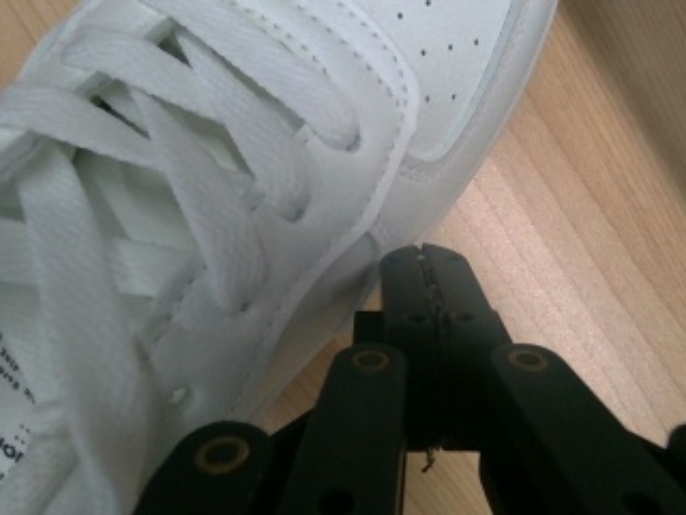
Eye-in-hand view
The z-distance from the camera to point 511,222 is 14.8 centimeters.
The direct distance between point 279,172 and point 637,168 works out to 13.0 centimeters.
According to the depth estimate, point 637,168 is 14.5 centimeters from the camera.
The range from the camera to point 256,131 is 7.2 centimeters.
